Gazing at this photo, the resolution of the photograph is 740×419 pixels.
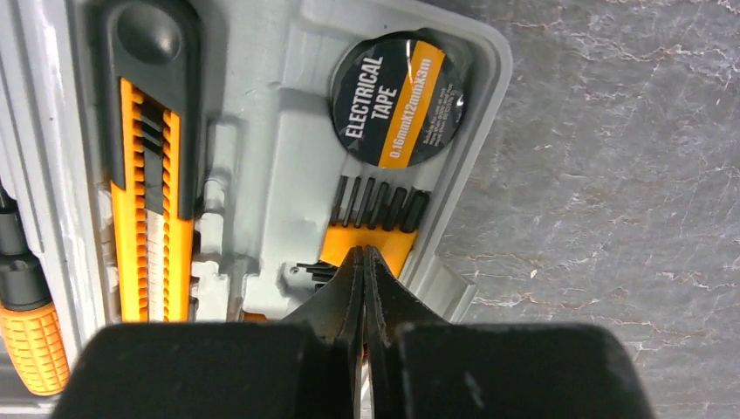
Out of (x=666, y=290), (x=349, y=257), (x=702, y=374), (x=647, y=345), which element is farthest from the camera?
(x=702, y=374)

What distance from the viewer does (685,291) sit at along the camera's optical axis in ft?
0.739

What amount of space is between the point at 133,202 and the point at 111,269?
1.37 inches

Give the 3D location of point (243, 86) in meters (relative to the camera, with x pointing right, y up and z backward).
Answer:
(-0.040, 0.040, -0.120)

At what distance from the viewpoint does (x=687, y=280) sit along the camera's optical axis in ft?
0.721

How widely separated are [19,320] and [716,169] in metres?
0.301

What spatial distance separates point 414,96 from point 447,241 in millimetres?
82

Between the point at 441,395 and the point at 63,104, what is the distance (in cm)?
12.5

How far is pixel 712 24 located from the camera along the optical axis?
0.448 feet

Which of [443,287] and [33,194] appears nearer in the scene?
[33,194]

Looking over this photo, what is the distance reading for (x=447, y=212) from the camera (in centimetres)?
14.4

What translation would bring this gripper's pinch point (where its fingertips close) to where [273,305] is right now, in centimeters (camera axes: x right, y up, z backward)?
(-4.0, -2.4, -1.2)

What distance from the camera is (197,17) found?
0.100m

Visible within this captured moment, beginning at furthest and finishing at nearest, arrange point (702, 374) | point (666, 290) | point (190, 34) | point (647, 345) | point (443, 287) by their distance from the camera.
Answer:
point (702, 374) > point (647, 345) > point (666, 290) > point (443, 287) > point (190, 34)

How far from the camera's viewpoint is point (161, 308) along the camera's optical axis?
0.145m

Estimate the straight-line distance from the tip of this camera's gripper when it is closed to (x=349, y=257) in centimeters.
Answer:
2.2

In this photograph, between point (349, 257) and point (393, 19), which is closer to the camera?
point (393, 19)

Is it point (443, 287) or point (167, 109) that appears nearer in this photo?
point (167, 109)

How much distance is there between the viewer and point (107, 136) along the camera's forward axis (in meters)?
0.109

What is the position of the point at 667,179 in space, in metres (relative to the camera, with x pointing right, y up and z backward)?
(0.140, 0.015, -0.175)

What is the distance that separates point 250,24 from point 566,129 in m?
0.125

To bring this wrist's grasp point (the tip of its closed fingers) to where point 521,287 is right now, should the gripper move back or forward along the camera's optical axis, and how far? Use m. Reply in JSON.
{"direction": "forward", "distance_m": 0.053}

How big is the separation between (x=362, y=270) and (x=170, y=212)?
0.066 metres

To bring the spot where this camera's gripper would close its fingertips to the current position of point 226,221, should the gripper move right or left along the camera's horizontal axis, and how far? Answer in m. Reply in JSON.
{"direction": "left", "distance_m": 0.052}

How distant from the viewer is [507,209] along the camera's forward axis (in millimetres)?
172

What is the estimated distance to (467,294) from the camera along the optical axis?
150mm

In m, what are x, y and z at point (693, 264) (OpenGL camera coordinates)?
(0.185, -0.031, -0.212)
